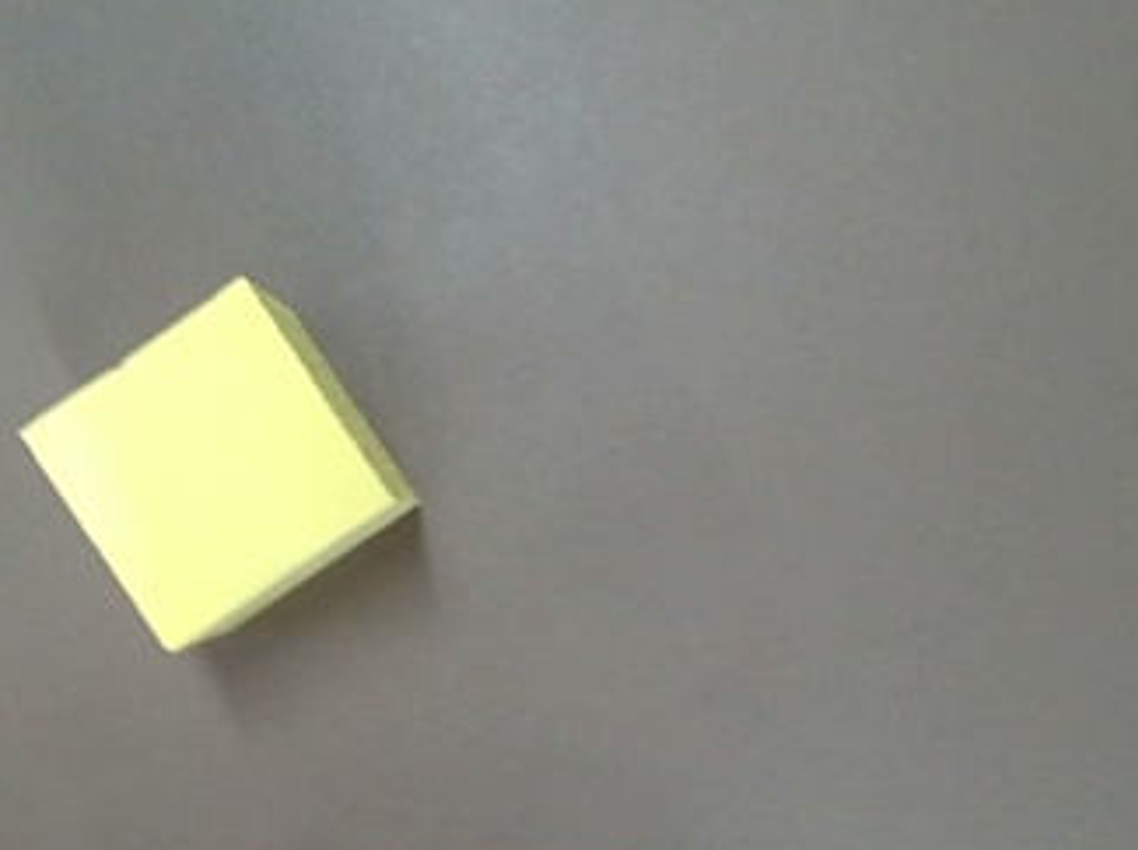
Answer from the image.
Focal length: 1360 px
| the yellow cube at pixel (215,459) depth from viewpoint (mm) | 303 |
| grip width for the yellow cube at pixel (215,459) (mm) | 65 |
